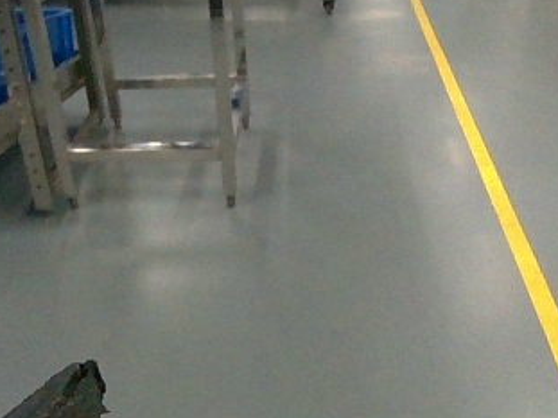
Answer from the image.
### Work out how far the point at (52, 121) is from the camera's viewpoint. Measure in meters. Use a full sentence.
The range from the camera to the point at (52, 121) is 2.027 m.

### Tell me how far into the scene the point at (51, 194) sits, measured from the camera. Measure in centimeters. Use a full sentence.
Looking through the camera, the point at (51, 194) is about 210.4 cm away.

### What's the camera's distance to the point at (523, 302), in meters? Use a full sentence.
In camera coordinates, the point at (523, 302) has a depth of 1.703 m.

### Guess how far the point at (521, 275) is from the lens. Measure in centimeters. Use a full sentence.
Along the camera's viewing axis, the point at (521, 275) is 180.0 cm out.

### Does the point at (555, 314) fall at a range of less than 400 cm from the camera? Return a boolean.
True

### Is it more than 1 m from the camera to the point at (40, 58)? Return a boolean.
True

